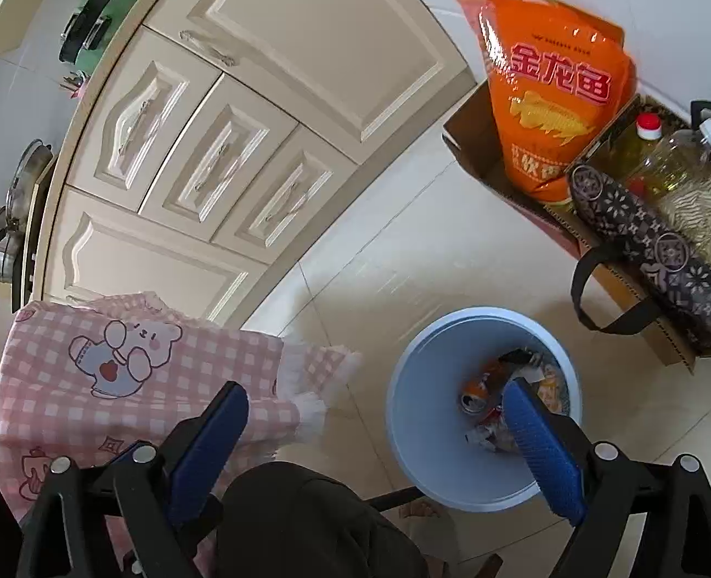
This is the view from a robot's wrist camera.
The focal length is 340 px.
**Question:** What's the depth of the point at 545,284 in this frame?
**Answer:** 0.577 metres

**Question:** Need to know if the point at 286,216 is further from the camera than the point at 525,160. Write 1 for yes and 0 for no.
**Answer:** 1

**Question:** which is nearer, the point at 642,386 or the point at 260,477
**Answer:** the point at 260,477

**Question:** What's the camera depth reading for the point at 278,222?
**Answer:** 0.915 metres

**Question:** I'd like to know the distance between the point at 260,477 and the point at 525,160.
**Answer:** 0.572 metres

